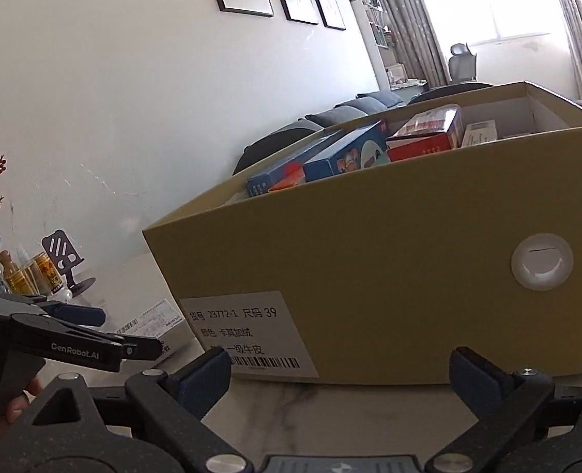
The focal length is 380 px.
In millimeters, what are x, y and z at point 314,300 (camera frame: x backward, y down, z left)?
(-184, 30, -11)

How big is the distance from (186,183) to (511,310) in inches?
46.70

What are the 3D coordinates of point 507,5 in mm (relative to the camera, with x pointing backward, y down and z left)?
(-3340, -2724, -2355)

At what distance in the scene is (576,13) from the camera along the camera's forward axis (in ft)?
9.686

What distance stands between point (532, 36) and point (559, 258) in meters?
4.775

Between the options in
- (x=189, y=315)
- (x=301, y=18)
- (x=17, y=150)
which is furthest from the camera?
(x=301, y=18)

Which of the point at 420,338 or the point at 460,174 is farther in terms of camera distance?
the point at 420,338

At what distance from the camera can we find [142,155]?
3.531 ft

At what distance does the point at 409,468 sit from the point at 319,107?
2.369m

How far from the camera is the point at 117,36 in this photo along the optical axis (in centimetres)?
100.1

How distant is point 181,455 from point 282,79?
6.667 ft

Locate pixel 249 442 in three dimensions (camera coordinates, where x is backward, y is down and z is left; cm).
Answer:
(-19.6, 11.5, 2.6)

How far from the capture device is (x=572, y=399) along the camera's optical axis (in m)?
0.070

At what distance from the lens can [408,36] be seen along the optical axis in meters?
3.977

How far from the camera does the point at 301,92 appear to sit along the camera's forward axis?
6.890ft

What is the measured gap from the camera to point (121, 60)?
1.019 metres

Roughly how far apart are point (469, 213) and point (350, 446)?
12.4 centimetres

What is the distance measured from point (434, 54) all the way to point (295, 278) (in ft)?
15.190

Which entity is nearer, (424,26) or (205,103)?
(205,103)

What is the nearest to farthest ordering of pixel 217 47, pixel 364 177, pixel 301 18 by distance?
pixel 364 177 → pixel 217 47 → pixel 301 18

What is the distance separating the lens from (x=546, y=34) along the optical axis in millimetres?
3285

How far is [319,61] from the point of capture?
240.9cm

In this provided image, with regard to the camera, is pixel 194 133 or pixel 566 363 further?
pixel 194 133
